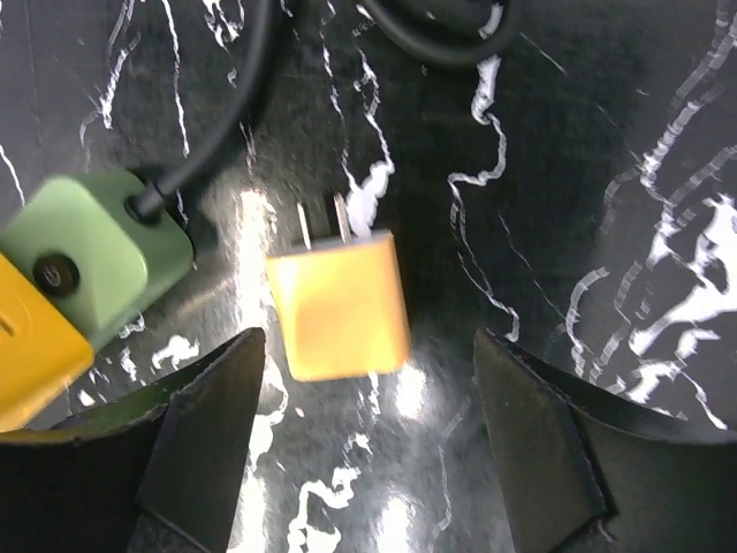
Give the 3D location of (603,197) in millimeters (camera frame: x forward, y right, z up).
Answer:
(150, 77, 28)

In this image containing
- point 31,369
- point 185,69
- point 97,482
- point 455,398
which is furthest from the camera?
point 455,398

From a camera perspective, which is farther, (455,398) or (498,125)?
(455,398)

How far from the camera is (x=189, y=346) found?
0.611ft

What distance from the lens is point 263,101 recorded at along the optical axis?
15.6 cm

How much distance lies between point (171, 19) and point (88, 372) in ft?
0.49

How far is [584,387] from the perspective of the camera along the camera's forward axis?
3.70 inches

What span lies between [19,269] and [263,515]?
142 mm

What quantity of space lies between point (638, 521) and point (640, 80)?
132 mm

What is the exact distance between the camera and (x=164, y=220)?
6.40 inches

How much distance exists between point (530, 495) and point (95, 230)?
5.86 inches

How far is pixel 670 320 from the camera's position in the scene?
0.518 ft

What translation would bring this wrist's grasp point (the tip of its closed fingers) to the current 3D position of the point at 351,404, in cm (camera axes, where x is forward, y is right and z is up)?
(3.4, -0.7, -3.1)

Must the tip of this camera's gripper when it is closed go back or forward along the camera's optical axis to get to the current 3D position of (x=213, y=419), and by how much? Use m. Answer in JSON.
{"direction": "back", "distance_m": 0.045}

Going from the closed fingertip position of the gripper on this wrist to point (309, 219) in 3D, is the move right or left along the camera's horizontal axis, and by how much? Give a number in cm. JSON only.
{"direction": "left", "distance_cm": 2.2}

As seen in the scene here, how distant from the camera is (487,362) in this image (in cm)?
13.3

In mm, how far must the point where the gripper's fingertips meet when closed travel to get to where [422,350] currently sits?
32

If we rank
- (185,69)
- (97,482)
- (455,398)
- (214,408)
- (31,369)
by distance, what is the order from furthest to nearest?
(455,398) > (185,69) > (31,369) > (214,408) > (97,482)

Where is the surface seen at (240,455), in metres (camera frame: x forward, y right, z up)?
(0.124, -0.037, -0.048)

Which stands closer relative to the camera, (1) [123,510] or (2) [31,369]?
(1) [123,510]

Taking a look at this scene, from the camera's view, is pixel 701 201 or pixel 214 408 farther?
pixel 701 201

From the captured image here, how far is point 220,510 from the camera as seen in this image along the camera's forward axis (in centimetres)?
10.8

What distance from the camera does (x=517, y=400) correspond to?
0.349ft

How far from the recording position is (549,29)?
0.14 meters

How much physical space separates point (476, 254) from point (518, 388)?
0.214 feet

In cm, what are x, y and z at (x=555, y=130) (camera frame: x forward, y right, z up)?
(14.7, 6.0, 4.9)

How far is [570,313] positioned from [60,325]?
174mm
